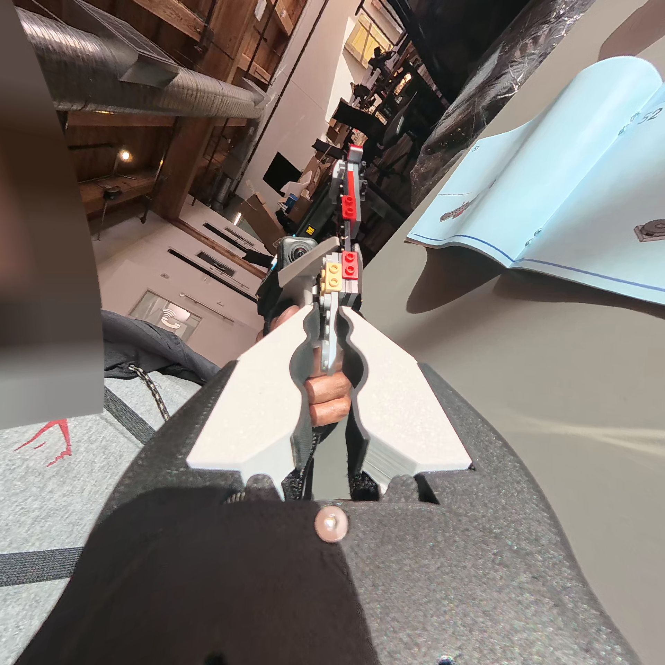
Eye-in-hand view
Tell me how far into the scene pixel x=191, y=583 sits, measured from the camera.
4.3 centimetres.
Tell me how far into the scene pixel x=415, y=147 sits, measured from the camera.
311.0 centimetres.
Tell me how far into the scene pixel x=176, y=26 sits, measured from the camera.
335.9 centimetres.
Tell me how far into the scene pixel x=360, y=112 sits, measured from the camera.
264.8 centimetres.
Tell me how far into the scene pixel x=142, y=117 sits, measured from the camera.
368.8 centimetres.
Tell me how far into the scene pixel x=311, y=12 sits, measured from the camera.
498.9 centimetres.
